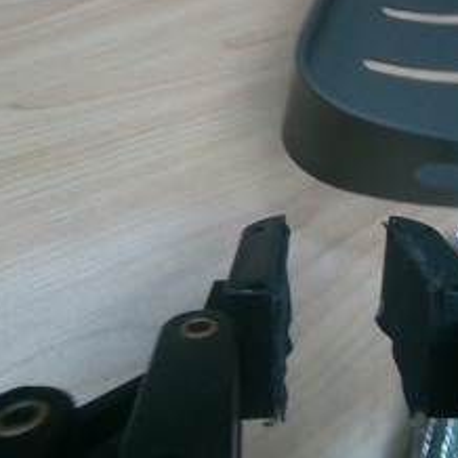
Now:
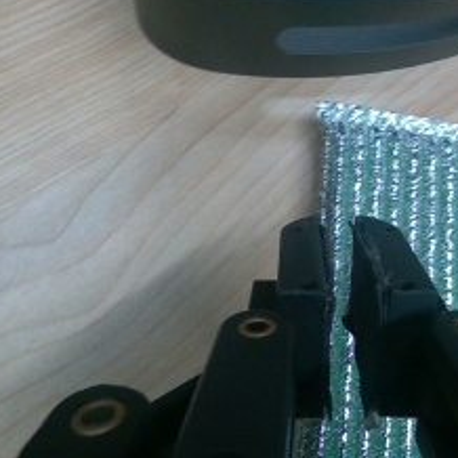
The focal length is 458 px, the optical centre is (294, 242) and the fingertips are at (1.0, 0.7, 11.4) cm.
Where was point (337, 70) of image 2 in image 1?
out of view
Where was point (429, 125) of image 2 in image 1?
out of view
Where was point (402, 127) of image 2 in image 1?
out of view
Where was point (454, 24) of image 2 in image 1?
out of view
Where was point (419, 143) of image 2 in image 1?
out of view
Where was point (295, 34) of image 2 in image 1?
[430, 169]
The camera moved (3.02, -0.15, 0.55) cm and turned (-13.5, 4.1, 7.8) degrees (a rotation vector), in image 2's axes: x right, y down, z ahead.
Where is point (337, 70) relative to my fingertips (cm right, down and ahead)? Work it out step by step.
Same point in image 1: out of view, so can't triangulate
Depth by eye: about 16.6 cm
Right of the camera = (x - centre x) * depth / focal length = (337 - 294) * 16.6 / 458 = 1.6 cm
Down from the camera = (y - centre y) * depth / focal length = (70 - 242) * 16.6 / 458 = -6.2 cm
From the fingertips = (right, down, depth) - fingertips = (1.6, -6.2, 16.6) - (1.0, 0.7, 11.4) = (0.6, -6.9, 5.2) cm
Would the fingertips close on that exact spot? no
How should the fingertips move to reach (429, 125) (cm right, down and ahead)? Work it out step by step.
Same point in image 1: out of view, so can't triangulate
Depth by eye: about 16.1 cm
Right of the camera = (x - centre x) * depth / focal length = (429 - 294) * 16.1 / 458 = 4.7 cm
Down from the camera = (y - centre y) * depth / focal length = (125 - 242) * 16.1 / 458 = -4.1 cm
From the fingertips = (right, down, depth) - fingertips = (4.7, -4.1, 16.1) - (1.0, 0.7, 11.4) = (3.7, -4.8, 4.7) cm
Would the fingertips close on that exact spot? no
